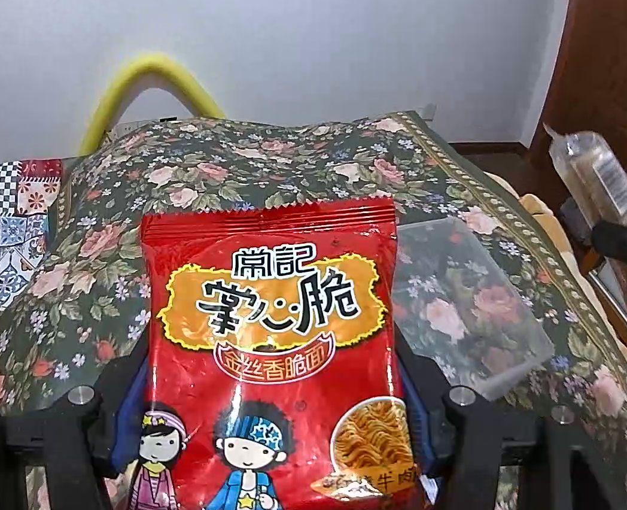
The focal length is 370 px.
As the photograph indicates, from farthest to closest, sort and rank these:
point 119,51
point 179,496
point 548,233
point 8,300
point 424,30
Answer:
point 424,30 → point 119,51 → point 8,300 → point 548,233 → point 179,496

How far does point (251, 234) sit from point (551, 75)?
2.326m

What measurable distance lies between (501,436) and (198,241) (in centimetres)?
9.8

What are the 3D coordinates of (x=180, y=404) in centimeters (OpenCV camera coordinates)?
(-3.2, 3.7, 8.1)

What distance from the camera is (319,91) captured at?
1405 mm

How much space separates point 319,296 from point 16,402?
0.308 m

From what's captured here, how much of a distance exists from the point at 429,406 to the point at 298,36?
1.419m

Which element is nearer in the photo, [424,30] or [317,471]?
[317,471]

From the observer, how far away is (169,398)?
0.081m

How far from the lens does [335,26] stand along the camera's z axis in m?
1.224

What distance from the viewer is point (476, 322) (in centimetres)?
31.4

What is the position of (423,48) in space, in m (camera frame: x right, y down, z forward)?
(0.517, -0.901, 1.407)

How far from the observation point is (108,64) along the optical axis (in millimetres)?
1020

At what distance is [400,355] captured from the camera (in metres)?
0.094

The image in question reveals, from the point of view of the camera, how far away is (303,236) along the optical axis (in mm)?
112

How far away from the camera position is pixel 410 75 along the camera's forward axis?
4.867ft

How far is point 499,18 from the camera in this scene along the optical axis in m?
1.391

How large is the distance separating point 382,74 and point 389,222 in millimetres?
1552

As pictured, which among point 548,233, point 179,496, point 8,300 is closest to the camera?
point 179,496

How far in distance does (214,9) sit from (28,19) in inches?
26.97

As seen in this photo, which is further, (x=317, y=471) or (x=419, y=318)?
(x=419, y=318)

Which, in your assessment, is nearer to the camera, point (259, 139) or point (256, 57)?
point (259, 139)

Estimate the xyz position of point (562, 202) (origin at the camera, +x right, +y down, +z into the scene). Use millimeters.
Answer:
(1401, -258, 1702)
